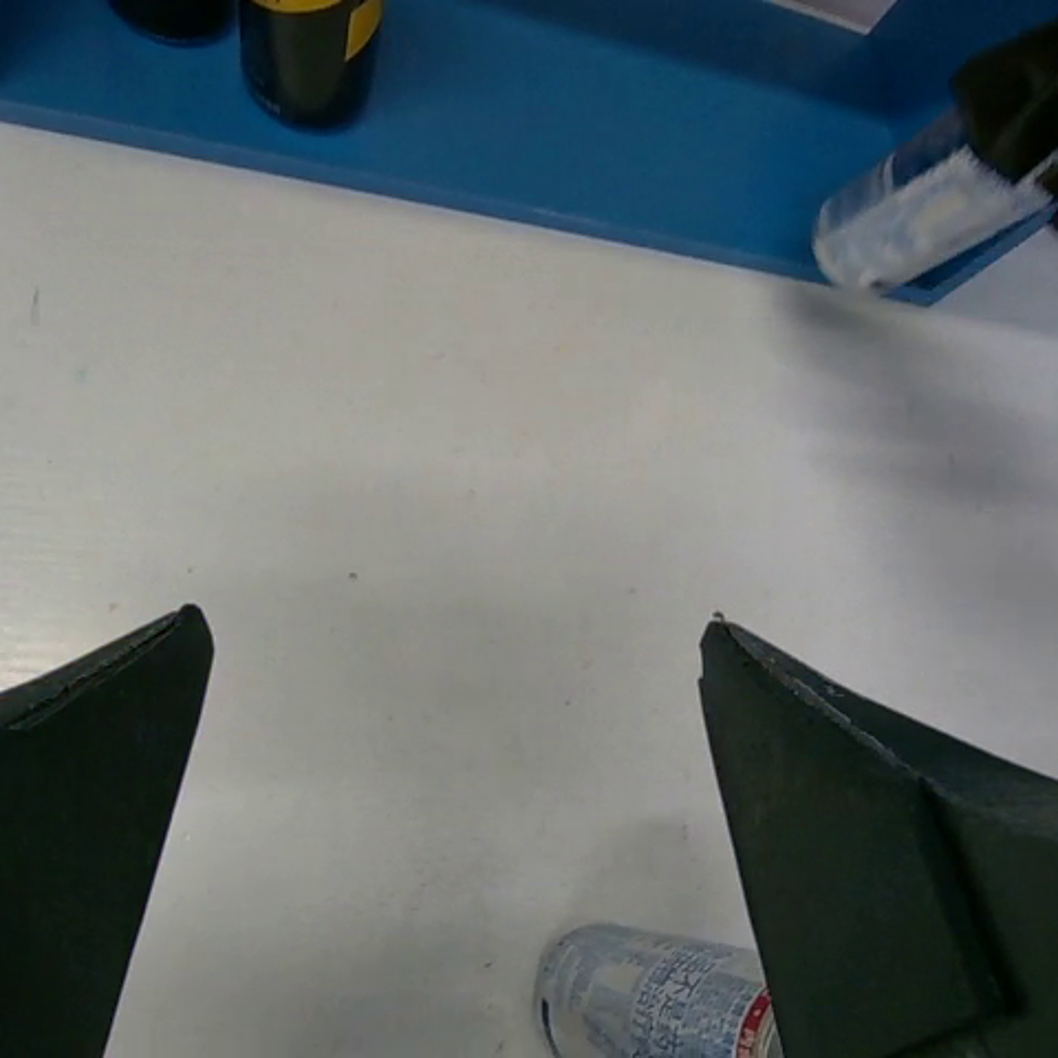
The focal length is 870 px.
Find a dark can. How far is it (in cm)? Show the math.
Position in the image: (305, 49)
Edges: (243, 63), (373, 63)
Span in the image = 373 - 243 = 130 px
Physical span ≈ 5.4 cm
Distance = focal length · physical span / span in the image = 870 · 5.4 / 130 = 36.1 cm
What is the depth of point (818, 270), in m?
0.47
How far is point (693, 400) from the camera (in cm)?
42.8
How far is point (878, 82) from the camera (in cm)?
54.8
